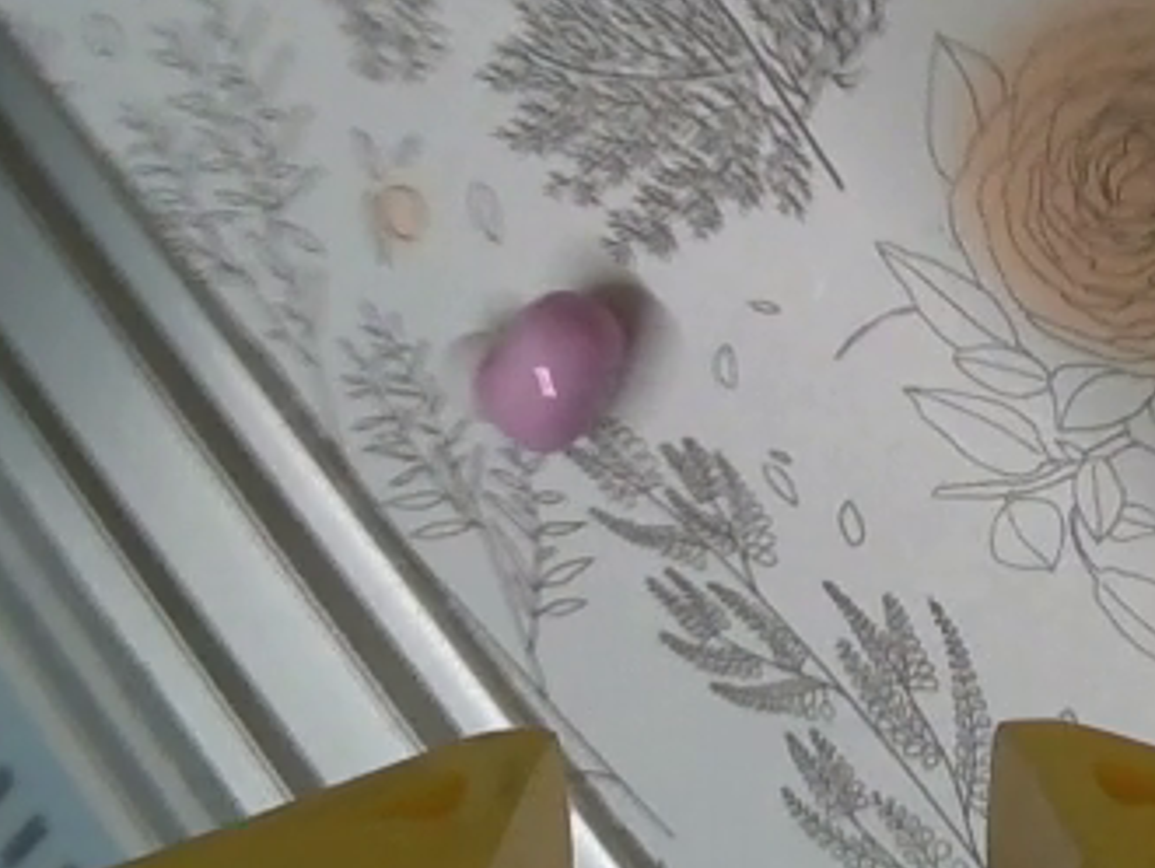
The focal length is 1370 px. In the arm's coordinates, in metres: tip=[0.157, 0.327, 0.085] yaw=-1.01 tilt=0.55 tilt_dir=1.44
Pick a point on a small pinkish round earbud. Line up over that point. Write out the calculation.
Small pinkish round earbud: at (554, 365)
Spot straight below the gripper: (1035, 517)
Offset right in the image ≈ -0.057 m
Offset up in the image ≈ 0.017 m
Image right, in the arm's axes = (cos(yaw), sin(yaw)) = (cos(-1.01), sin(-1.01)) = (0.532, -0.847)
Image up, in the arm's axes = (-sin(yaw), cos(yaw)) = (0.847, 0.532)
Move = offset right × image right + offset up × image up = -0.057 × (0.532, -0.847) + 0.017 × (0.847, 0.532) = (-0.016, 0.057) m
Goal = tip + move = (0.157, 0.327) + (-0.016, 0.057) = (0.141, 0.384) m
Length of the move = √((-0.016)² + 0.057²) = 0.059 m
Lined up before moving (within 0.02 m)? 0.059 ≥ 0.02, so no
